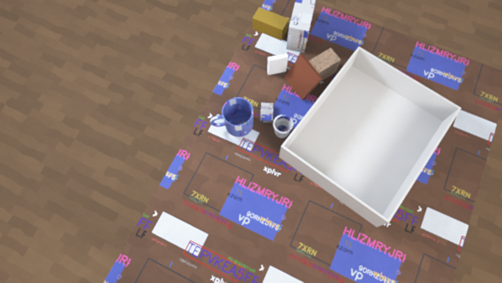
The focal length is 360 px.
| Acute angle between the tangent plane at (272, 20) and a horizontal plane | 0° |
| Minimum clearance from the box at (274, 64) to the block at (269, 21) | 3.6 in |
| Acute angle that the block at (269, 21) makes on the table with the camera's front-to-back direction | 61° |
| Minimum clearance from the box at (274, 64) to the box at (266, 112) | 3.7 in |
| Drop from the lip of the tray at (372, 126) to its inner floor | 3.3 in |
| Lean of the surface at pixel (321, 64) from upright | 89° |
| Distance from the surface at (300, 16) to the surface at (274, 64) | 5.6 in |
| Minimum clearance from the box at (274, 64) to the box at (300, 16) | 2.4 in |
